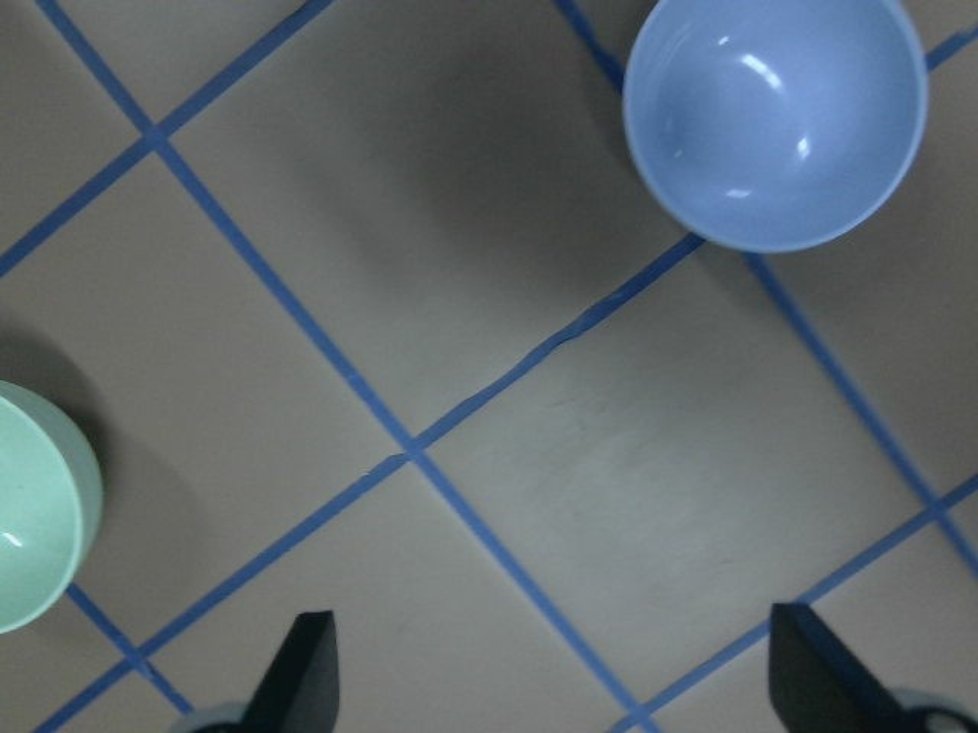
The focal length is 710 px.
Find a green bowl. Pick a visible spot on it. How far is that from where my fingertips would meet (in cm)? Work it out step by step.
Where the fingertips would meet: at (548, 623), depth ≈ 16.0 cm
Green bowl: at (49, 466), depth ≈ 44.5 cm
Forward = object depth - fingertip depth = 44.5 - 16.0 = 28.5 cm
Right of the fingertips ≈ -29.1 cm
Down from the fingertips ≈ 0.4 cm
Total distance = √(forward² + right² + down²) = √(28.5² + (-29.1)² + 0.4²) = 40.7 cm
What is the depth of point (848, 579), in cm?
47.4
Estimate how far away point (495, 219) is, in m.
0.429
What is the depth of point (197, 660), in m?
0.477
